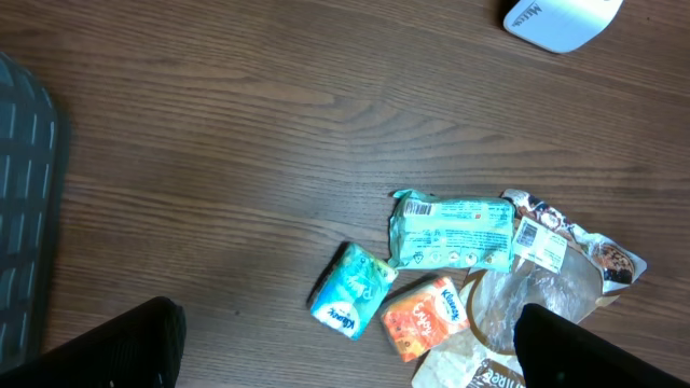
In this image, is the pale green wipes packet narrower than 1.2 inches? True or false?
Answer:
false
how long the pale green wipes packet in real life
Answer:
about 4.6 inches
